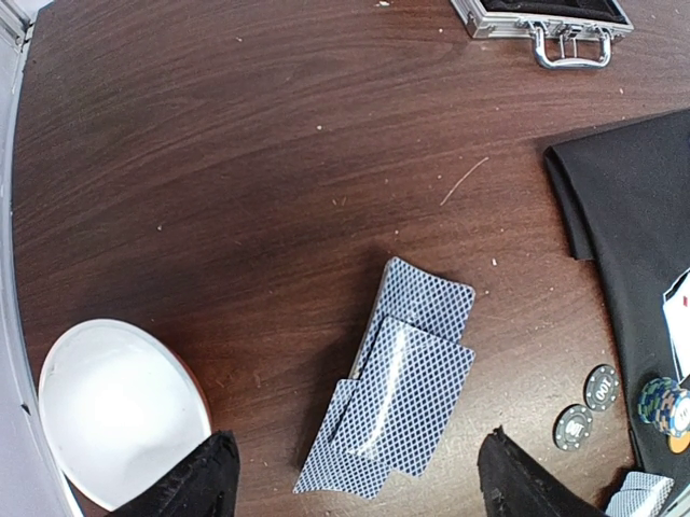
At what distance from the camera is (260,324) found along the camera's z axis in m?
0.221

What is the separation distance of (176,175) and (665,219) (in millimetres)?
415

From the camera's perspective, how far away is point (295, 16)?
0.813 feet

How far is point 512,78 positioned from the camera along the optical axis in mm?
257

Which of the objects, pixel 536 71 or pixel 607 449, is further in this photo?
pixel 536 71

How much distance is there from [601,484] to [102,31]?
0.611 metres

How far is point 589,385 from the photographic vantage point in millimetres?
231

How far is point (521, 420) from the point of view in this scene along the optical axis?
227 mm

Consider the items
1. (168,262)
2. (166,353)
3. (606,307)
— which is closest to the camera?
(166,353)

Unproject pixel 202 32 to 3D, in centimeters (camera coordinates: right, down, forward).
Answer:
(-12.8, -19.8, 24.0)

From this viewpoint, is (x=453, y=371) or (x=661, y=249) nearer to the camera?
(x=453, y=371)

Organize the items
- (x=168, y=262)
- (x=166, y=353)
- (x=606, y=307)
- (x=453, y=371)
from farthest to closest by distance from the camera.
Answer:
1. (x=606, y=307)
2. (x=168, y=262)
3. (x=453, y=371)
4. (x=166, y=353)

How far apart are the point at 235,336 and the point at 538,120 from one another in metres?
0.281

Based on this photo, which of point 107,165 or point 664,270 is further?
point 664,270

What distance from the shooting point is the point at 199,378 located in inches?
8.41

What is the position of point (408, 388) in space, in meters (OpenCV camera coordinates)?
(0.030, 0.067, 0.196)

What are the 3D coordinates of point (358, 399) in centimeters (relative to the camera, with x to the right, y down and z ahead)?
(0.2, 7.3, 19.4)

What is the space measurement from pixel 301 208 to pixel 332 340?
8.7cm

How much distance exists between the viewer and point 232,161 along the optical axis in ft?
0.756

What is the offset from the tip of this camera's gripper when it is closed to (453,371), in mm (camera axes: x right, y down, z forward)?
(55, 6, 105)

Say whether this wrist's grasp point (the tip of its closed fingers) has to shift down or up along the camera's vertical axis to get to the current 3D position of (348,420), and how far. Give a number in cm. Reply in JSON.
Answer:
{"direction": "down", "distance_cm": 3.4}

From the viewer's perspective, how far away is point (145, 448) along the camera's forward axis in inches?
7.13

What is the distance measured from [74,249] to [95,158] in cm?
7.2

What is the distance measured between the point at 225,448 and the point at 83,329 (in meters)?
0.134

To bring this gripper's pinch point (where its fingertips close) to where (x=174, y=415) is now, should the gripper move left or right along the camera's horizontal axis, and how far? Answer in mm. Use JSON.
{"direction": "left", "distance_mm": 111}

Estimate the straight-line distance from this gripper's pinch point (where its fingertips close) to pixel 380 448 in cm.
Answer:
11.3

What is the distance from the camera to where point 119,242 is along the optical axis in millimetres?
218
